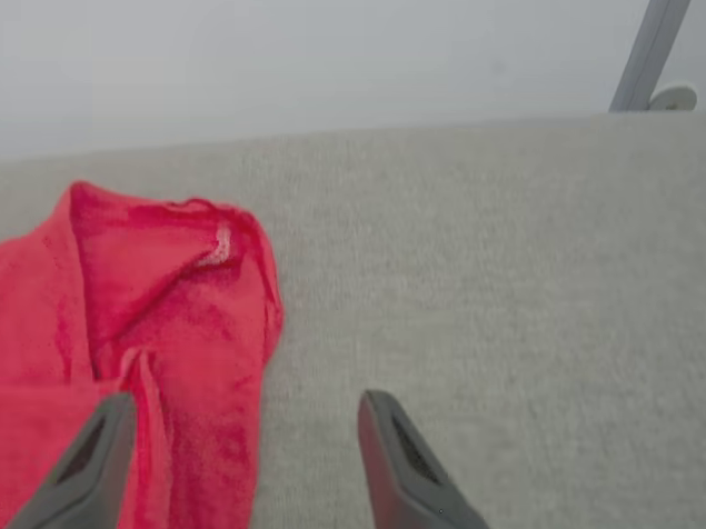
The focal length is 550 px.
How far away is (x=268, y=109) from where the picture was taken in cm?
53.1

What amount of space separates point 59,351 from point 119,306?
0.104 feet

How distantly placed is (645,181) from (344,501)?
243mm

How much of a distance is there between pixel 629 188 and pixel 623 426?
15.1 cm

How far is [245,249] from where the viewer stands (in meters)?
0.252

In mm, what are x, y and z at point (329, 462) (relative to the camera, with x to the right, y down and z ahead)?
(-8, 72, 197)

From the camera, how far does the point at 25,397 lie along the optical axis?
0.183 m

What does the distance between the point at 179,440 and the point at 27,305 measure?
0.316ft

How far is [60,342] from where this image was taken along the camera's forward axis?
0.208 meters

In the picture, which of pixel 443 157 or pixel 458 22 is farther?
pixel 458 22

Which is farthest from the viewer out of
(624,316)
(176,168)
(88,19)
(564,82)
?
(564,82)

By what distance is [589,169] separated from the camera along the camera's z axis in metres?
0.336

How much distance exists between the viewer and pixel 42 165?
1.118 ft

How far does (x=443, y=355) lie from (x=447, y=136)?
0.562 feet

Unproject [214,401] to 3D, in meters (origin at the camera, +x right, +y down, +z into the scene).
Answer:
(-0.053, 0.053, 0.205)

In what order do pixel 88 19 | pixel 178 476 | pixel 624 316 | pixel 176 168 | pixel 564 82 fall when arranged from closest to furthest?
1. pixel 178 476
2. pixel 624 316
3. pixel 176 168
4. pixel 88 19
5. pixel 564 82

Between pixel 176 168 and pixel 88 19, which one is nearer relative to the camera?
pixel 176 168

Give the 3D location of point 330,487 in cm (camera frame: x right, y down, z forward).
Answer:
(-0.7, 7.8, 19.0)

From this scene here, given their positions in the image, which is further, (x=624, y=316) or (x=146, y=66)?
(x=146, y=66)

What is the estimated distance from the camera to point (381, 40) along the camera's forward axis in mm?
504

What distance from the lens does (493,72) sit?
0.541 metres

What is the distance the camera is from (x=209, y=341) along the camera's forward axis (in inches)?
8.79

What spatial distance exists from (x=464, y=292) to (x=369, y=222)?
0.062 meters
